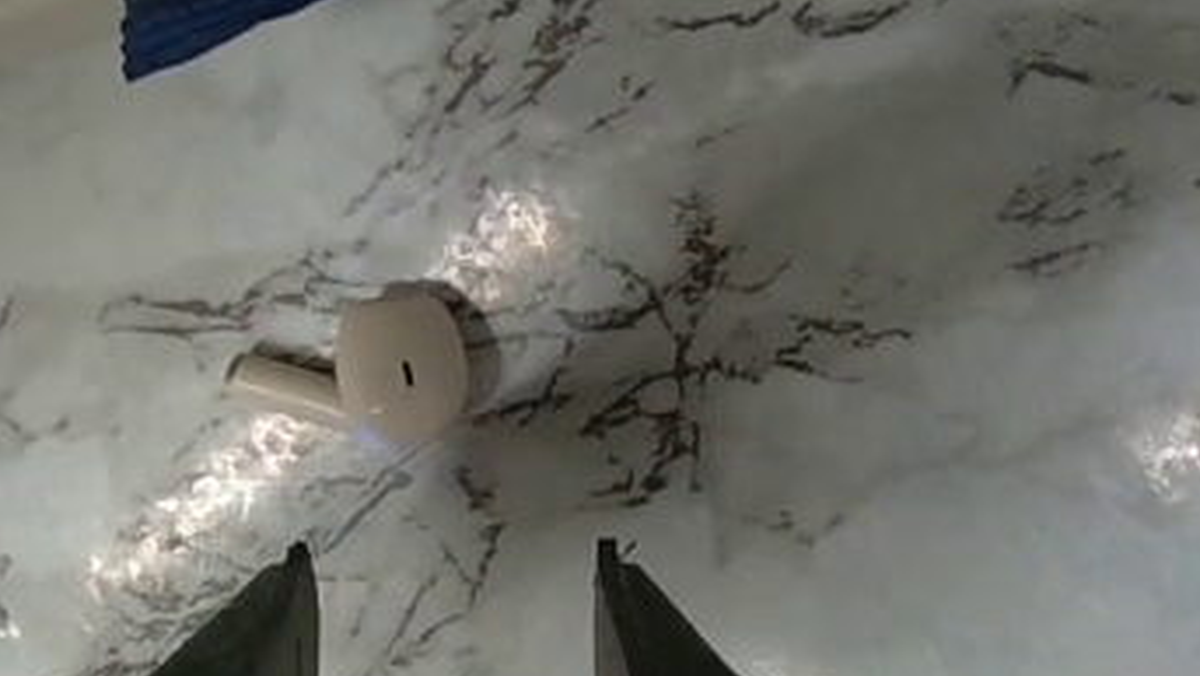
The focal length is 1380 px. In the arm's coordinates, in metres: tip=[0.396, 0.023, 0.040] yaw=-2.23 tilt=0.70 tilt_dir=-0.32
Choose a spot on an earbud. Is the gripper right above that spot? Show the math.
Earbud: at (397, 394)
Going straight down, the gripper lands at: (512, 536)
Error right in the picture ≈ -0.010 m
Error up in the picture ≈ 0.021 m
Picture right, in the arm's axes = (cos(yaw), sin(yaw)) = (cos(-2.23), sin(-2.23)) = (-0.612, -0.790)
Picture up, in the arm's axes = (-sin(yaw), cos(yaw)) = (0.790, -0.612)
Move = error right · picture right + error up · picture up = -0.010 · (-0.612, -0.790) + 0.021 · (0.790, -0.612) = (0.023, -0.005) m
Goal = tip + move = (0.396, 0.023) + (0.023, -0.005) = (0.419, 0.018) m
Distance to move = √(0.023² + (-0.005)²) = 0.024 m
Lined up (within 0.02 m)? 0.024 ≥ 0.02, so no
